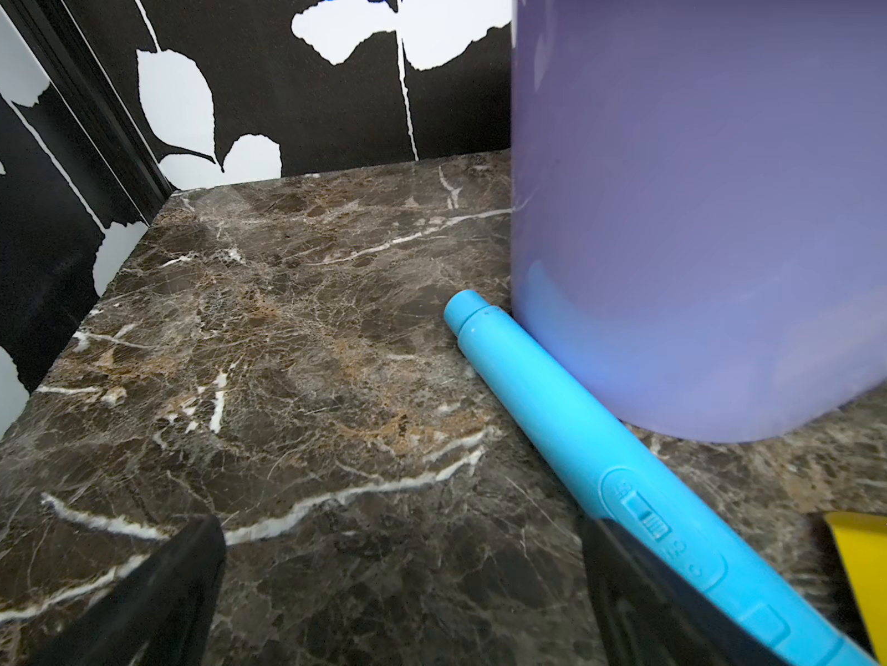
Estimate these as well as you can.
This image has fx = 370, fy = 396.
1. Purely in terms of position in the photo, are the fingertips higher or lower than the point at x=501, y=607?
Higher
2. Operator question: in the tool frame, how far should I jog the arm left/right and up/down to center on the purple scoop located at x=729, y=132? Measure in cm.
Right by 7.3 centimeters and up by 8.6 centimeters
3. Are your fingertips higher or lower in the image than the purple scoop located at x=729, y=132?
Lower
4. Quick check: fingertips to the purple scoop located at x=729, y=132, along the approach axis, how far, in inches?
1.1 inches
